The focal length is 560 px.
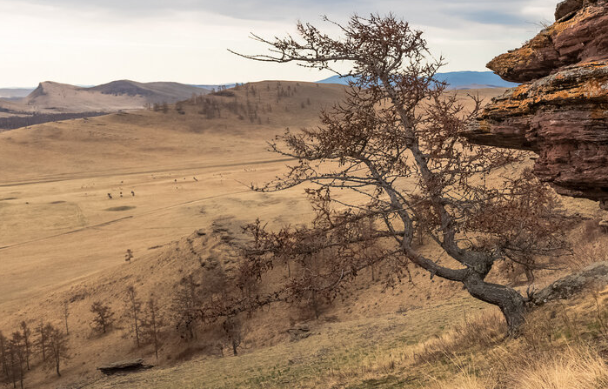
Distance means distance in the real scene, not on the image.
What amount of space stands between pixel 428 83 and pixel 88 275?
32979 millimetres

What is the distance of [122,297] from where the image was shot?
34.5 meters

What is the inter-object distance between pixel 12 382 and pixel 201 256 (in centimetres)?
1120

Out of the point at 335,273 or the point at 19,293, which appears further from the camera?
the point at 19,293

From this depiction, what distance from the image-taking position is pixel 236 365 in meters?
20.9

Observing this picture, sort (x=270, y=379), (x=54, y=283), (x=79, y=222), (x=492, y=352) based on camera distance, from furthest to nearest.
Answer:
(x=79, y=222) → (x=54, y=283) → (x=270, y=379) → (x=492, y=352)

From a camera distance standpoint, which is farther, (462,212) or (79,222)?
(79,222)

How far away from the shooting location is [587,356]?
19.6ft

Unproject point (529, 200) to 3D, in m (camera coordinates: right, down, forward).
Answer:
(5.10, 0.14, 12.13)

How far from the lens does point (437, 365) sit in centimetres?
1143

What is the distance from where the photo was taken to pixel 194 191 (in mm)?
74972

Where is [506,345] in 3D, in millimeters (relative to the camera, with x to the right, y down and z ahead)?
(3899, 2915, 10328)

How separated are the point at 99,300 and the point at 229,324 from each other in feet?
33.6

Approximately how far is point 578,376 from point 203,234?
33.3 metres

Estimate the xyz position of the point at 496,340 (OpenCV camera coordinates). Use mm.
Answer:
(4145, 3154, 11601)

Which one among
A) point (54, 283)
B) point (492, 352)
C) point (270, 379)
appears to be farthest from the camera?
point (54, 283)

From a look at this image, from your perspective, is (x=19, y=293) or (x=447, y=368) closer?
(x=447, y=368)

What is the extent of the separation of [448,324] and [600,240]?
8541mm

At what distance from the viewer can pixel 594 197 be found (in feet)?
25.4

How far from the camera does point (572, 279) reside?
510 inches

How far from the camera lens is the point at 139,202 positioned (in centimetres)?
6958

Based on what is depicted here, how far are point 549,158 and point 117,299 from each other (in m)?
31.1

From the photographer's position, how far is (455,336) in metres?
13.6
